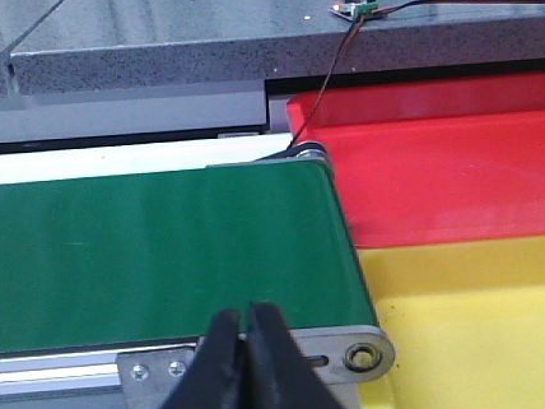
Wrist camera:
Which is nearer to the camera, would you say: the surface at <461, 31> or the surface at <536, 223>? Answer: The surface at <536, 223>.
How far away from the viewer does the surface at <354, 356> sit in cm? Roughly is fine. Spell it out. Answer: Twenty-seven centimetres.
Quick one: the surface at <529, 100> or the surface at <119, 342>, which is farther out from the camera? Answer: The surface at <529, 100>.
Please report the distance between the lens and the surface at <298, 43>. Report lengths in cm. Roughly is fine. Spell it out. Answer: Fifty-four centimetres.
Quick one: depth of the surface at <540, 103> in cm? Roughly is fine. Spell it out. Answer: Fifty-nine centimetres.
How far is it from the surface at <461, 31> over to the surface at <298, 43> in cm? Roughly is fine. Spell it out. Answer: Fourteen centimetres.
